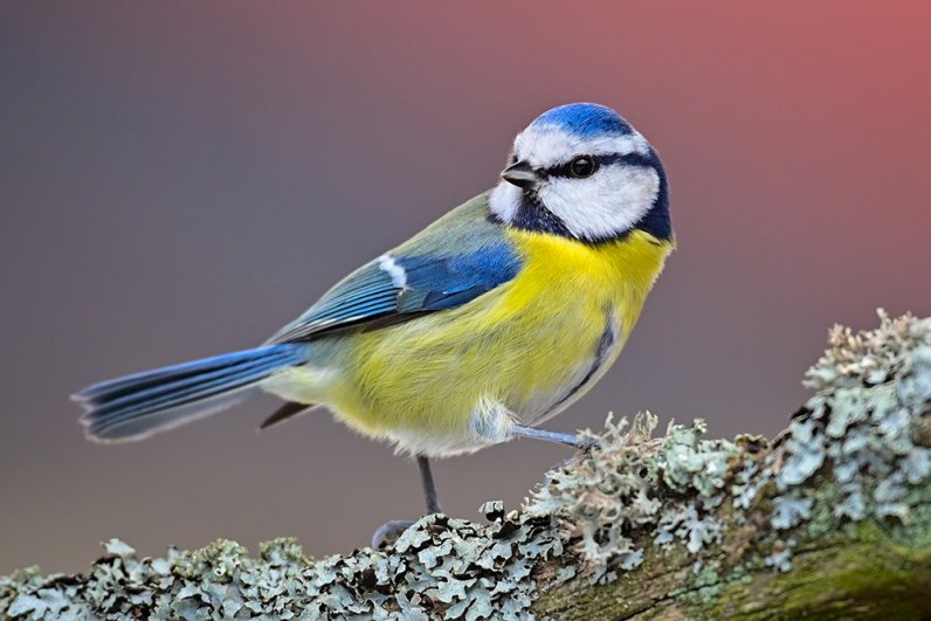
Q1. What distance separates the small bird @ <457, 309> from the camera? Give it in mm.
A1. about 236 millimetres

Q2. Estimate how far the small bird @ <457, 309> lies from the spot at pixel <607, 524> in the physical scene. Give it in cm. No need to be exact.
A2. about 6 centimetres

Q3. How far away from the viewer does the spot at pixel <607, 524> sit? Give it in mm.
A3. about 184 millimetres

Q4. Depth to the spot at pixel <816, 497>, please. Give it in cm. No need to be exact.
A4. about 17 centimetres

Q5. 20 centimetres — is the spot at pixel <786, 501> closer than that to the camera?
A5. yes

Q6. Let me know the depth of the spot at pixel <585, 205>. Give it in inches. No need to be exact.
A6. about 9 inches

